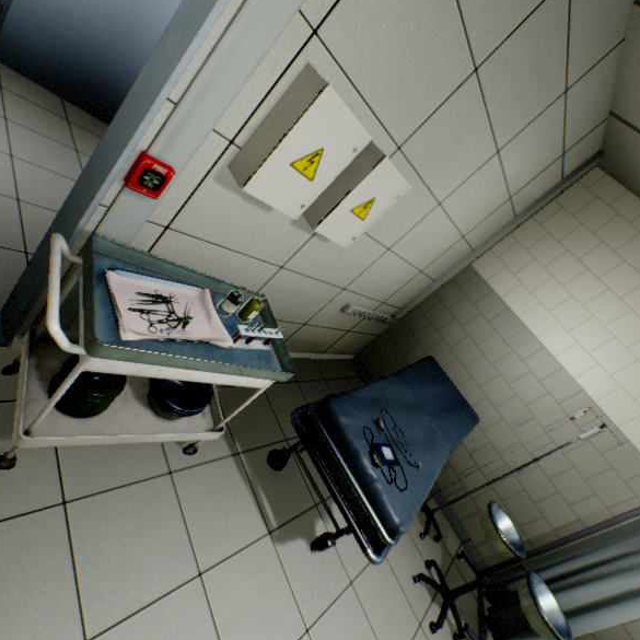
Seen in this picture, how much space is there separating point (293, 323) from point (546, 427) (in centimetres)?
264

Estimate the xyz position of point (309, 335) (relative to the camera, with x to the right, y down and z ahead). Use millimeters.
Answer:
(-105, 143, 3370)

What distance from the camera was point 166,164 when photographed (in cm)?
132

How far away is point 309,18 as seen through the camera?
117cm

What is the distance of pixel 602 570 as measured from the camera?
2.60 metres

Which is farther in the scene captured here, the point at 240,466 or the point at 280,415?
the point at 280,415

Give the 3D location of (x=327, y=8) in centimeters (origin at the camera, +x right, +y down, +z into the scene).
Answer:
(3, -107, 117)

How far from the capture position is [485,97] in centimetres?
189

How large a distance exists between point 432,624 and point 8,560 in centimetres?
268

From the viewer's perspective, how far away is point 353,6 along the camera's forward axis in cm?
120

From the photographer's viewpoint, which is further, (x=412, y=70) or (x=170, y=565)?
(x=170, y=565)

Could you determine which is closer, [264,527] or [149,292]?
[149,292]

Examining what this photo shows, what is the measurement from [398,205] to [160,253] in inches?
59.6

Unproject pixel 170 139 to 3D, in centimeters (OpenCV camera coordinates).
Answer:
(-55, -66, 126)

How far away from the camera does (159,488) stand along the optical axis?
1.82 meters

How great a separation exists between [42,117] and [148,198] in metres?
2.76

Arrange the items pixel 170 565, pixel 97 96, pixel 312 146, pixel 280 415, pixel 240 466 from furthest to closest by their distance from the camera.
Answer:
pixel 97 96
pixel 280 415
pixel 240 466
pixel 170 565
pixel 312 146

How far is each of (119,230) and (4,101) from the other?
2.66 metres

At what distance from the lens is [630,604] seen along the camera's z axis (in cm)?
230

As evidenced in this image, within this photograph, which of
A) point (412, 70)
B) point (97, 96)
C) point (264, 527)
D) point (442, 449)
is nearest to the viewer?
point (412, 70)

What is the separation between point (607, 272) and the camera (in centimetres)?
327

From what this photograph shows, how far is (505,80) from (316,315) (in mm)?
2040

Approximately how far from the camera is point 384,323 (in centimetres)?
400
